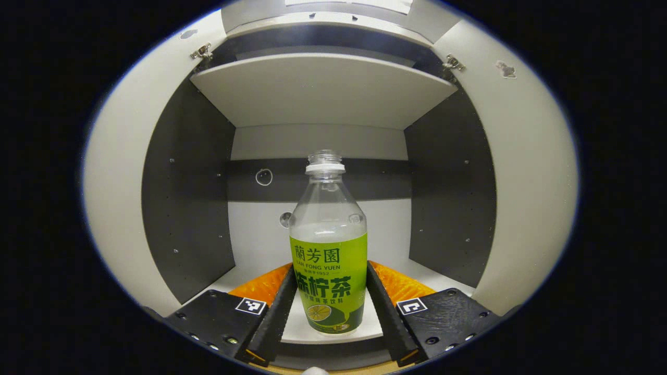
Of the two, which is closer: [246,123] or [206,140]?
[206,140]

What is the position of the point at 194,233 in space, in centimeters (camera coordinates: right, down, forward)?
(-23.6, 8.4, 20.1)

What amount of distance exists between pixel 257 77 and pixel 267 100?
0.251 feet

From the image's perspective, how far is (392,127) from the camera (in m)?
0.417

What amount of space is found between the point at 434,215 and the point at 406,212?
0.095 m

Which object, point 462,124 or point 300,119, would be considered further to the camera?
point 300,119

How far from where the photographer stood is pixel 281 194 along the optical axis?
0.368m

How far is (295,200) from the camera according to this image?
370mm

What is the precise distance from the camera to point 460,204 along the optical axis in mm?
237

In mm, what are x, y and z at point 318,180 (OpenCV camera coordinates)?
(-10, -7, 119)

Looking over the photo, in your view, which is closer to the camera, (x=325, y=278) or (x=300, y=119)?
(x=325, y=278)

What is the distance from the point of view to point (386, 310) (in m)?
0.067

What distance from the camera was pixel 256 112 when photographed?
31.0 cm

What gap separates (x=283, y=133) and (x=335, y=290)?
39.5 cm

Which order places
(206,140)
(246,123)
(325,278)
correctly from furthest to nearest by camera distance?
1. (246,123)
2. (206,140)
3. (325,278)

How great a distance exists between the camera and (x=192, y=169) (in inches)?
8.14

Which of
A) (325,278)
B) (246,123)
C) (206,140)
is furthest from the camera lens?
(246,123)

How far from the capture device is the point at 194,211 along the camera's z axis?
0.212 m

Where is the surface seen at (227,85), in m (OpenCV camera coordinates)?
(-0.187, -0.211, 0.196)

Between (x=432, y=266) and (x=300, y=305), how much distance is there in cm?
29.7

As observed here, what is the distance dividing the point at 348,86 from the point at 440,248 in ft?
1.342

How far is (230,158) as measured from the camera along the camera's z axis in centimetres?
35.9

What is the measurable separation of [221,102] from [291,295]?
382 millimetres
